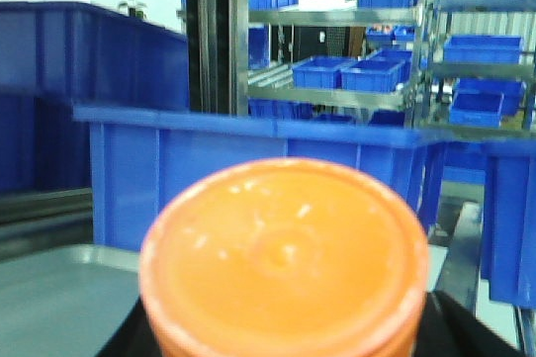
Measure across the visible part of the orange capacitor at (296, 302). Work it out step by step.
Actual span ≈ 4.3 cm
Endpoints: (143, 302), (425, 302)
Span in the image = 425 - 143 = 282 px
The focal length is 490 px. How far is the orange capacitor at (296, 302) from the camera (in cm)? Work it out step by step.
Depth = focal length · actual span / span in the image = 490 · 4.3 / 282 = 7.5 cm
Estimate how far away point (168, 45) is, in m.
1.030
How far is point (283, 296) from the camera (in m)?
0.074
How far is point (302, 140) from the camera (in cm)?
41.4
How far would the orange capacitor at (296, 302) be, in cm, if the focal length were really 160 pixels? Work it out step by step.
Depth = focal length · actual span / span in the image = 160 · 4.3 / 282 = 2.4 cm
